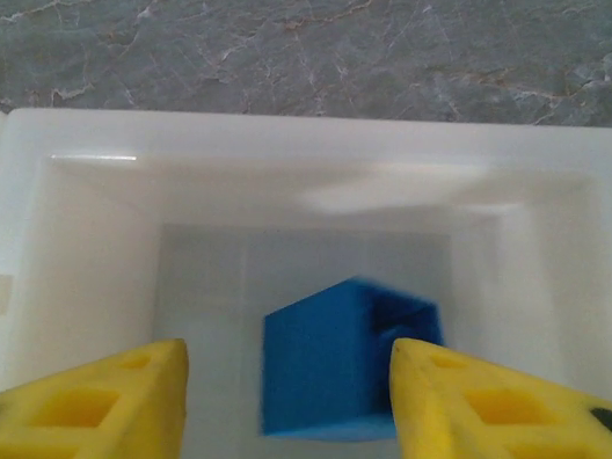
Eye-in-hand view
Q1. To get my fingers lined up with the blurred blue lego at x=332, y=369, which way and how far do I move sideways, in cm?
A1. Right: 1.0cm.

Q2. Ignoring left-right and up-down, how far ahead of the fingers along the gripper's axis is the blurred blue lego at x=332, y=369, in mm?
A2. 13mm.

